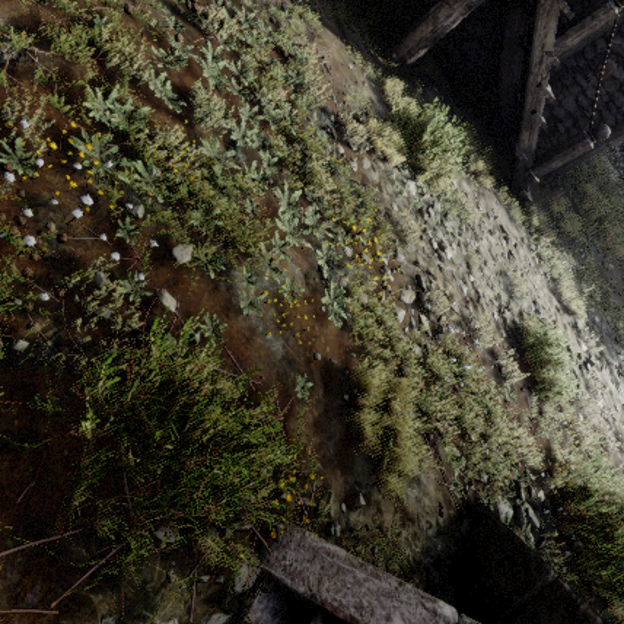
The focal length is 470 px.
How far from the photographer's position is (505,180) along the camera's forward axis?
9453mm

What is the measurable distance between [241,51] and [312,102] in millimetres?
1014

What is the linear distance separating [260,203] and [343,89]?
2875mm

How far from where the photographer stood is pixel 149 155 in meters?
3.18

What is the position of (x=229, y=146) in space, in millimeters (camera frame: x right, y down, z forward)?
(-710, -1426, 3888)

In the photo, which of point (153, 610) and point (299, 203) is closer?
point (153, 610)

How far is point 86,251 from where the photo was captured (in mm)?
2665

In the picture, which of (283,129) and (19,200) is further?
(283,129)

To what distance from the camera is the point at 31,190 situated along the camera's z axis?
8.39 ft

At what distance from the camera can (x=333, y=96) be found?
5.47m

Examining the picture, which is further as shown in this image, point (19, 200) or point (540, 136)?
point (540, 136)

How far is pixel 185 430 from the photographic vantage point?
2455mm

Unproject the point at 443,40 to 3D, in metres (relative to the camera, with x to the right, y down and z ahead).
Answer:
(2.62, -5.45, 9.06)

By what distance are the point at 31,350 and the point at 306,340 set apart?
6.43 feet

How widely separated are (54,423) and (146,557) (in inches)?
31.4

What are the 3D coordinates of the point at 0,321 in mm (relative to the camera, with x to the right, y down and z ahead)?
(-1502, 40, 2205)

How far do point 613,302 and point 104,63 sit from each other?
10889 millimetres

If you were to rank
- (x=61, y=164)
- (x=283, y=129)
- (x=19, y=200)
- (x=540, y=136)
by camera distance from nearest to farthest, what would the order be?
(x=19, y=200), (x=61, y=164), (x=283, y=129), (x=540, y=136)

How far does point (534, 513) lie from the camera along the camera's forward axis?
508 cm

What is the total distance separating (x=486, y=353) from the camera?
5824 millimetres

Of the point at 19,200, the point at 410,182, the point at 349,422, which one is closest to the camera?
the point at 19,200

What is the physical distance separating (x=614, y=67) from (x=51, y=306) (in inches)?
431

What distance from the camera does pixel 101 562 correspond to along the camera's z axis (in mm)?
2133
